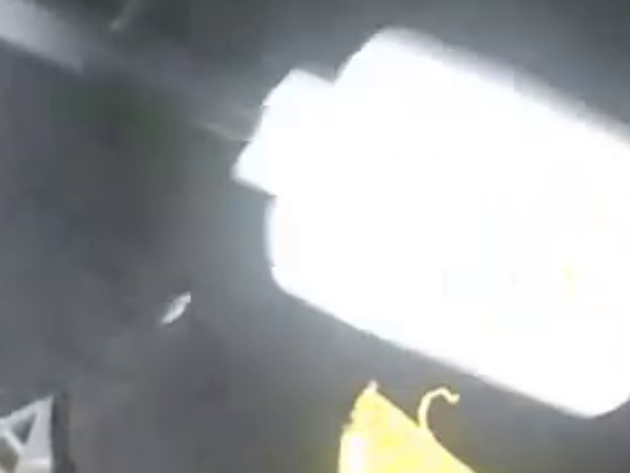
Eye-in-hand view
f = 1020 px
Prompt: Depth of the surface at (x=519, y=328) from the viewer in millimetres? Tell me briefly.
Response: I'd say 149mm.

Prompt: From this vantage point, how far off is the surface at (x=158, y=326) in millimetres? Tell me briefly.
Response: It's about 147mm away.

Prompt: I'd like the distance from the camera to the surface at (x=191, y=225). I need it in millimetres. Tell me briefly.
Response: It's 141mm away.

